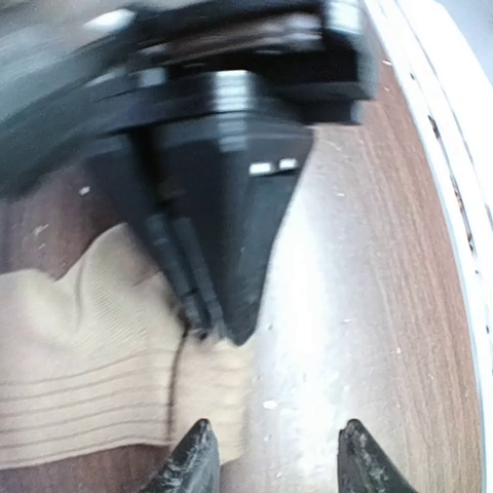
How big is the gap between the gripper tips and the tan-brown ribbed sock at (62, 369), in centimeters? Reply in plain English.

approx 8.9 cm

